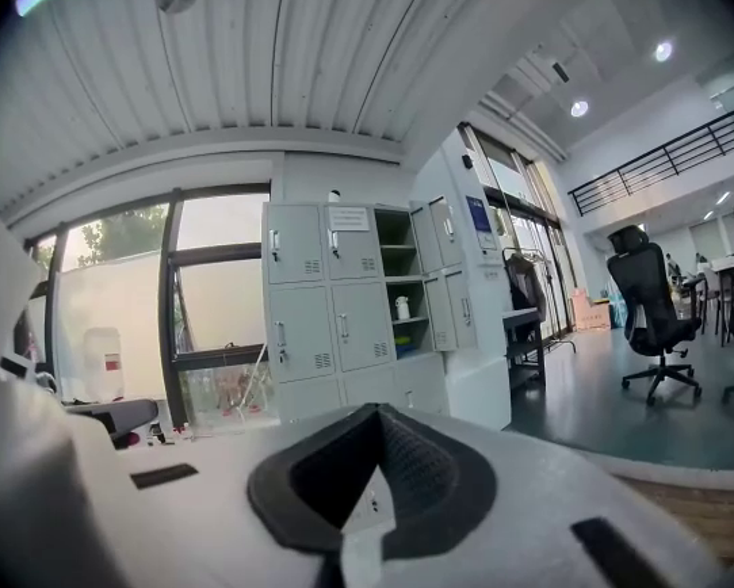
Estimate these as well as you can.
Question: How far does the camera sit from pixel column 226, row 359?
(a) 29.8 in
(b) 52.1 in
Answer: b

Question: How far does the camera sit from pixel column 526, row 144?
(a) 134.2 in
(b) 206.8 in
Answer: a

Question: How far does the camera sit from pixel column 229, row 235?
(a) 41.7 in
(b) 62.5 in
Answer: b

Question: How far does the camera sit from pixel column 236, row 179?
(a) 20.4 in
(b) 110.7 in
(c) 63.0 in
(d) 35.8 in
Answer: c

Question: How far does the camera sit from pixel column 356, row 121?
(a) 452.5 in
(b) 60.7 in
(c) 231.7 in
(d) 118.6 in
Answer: b

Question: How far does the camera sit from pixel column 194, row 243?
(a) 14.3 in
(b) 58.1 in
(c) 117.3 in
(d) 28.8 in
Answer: b

